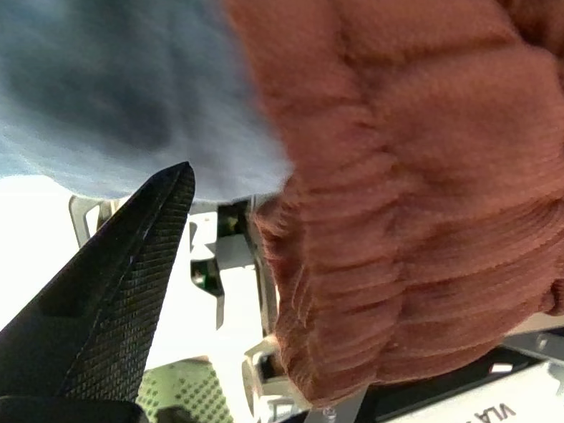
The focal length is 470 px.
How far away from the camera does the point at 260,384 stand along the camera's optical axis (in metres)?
0.66

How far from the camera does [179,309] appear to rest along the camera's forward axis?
774 mm

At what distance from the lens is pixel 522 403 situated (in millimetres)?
354

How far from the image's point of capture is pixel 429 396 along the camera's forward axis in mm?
357

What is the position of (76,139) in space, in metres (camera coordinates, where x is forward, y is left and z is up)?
(0.121, 0.050, 0.018)

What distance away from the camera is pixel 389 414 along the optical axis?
34.9cm

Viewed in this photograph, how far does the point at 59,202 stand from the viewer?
2.112 feet

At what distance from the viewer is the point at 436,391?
36.1 cm

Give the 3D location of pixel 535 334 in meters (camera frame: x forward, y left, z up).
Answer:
(0.402, -0.229, -0.112)

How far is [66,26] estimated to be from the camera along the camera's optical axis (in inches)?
3.87

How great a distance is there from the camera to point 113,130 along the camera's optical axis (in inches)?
4.84

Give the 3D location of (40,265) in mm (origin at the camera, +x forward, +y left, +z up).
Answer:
(712, 343, -77)
